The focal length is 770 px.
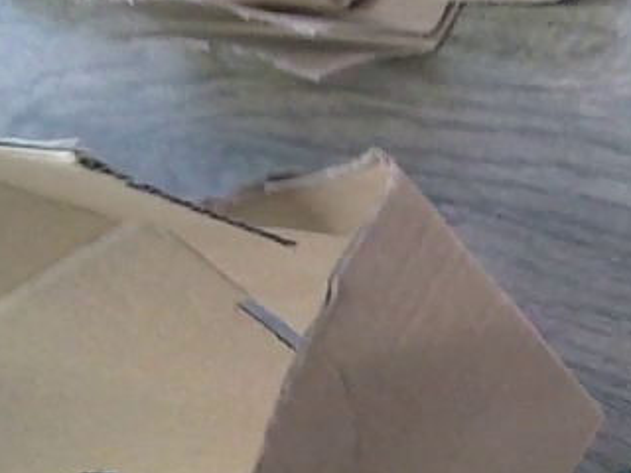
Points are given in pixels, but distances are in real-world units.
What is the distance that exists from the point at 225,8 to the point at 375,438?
0.21 meters

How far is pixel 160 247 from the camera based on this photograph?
0.466 feet

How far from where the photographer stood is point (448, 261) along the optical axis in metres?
0.12

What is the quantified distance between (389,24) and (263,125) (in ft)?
0.23

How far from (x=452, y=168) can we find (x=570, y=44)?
6.0 cm

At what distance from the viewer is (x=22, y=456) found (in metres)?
0.20

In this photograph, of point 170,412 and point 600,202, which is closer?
point 170,412

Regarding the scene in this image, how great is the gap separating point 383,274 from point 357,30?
199 mm

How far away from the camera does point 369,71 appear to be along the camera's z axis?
31.9 centimetres

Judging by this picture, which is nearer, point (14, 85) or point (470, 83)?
point (470, 83)

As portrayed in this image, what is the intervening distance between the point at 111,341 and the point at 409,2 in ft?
0.68

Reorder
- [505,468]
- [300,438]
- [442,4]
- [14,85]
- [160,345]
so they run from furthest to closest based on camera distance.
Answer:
[14,85] → [442,4] → [160,345] → [505,468] → [300,438]

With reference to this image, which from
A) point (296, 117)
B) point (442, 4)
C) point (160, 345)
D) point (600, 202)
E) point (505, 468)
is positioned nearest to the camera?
point (505, 468)

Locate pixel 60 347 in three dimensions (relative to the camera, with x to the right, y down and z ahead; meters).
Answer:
(-0.053, 0.023, 0.162)

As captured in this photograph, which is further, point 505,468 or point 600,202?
point 600,202

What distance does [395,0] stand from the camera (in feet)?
1.05

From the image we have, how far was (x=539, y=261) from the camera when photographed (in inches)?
9.08

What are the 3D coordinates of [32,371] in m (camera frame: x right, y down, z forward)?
(-0.060, 0.029, 0.167)

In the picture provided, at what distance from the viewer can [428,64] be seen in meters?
0.30

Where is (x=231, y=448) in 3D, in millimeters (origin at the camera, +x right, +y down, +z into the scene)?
(-22, 57, 207)

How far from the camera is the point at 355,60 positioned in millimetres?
274

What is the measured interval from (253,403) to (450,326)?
79 millimetres

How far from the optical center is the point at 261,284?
154 millimetres
